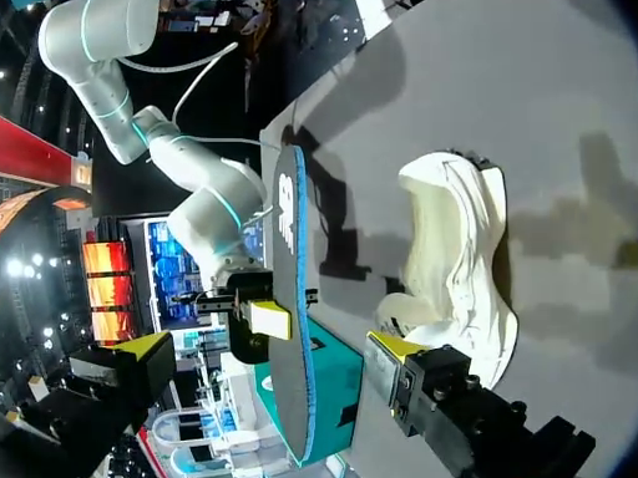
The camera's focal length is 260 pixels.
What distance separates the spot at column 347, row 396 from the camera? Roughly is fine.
Approximately 0.48 m.

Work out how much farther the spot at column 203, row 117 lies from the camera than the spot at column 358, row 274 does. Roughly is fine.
Approximately 1.55 m.

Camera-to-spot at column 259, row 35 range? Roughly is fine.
Approximately 2.64 m.

